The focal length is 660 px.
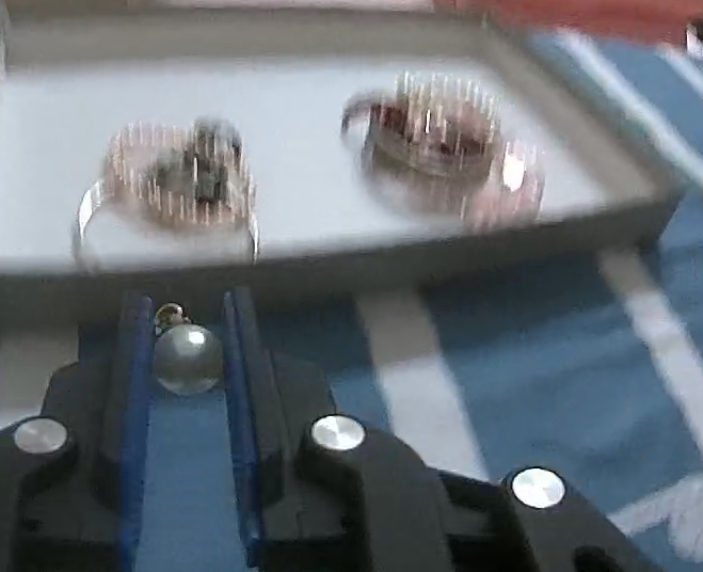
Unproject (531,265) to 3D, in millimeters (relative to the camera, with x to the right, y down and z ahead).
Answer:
(81, -7, 289)

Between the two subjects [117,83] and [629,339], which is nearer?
[629,339]

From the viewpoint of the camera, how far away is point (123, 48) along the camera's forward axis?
33.5 cm

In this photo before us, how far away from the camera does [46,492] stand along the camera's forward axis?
0.237 ft

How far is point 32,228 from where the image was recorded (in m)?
0.240

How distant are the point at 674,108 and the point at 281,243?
1.199 feet

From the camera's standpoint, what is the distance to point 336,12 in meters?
0.383

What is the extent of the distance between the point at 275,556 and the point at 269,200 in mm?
226

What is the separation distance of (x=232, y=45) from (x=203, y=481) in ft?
0.867

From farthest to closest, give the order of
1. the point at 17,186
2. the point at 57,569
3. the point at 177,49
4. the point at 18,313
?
the point at 177,49
the point at 17,186
the point at 18,313
the point at 57,569

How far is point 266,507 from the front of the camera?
7.8cm

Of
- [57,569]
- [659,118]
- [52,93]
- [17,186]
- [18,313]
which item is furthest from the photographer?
[659,118]

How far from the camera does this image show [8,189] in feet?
0.821

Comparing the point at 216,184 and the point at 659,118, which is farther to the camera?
the point at 659,118

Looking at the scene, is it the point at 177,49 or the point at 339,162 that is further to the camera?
the point at 177,49

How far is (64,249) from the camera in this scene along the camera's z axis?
23.6 centimetres

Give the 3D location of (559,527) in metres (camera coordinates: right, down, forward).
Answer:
(0.026, 0.030, 0.073)

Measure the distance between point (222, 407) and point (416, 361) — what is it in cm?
7.4

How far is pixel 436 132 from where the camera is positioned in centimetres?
33.3

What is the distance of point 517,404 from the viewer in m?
0.240

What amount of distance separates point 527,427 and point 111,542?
190mm

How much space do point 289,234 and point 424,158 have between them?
0.252 ft

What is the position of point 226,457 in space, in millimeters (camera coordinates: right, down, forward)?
(-36, 54, 199)
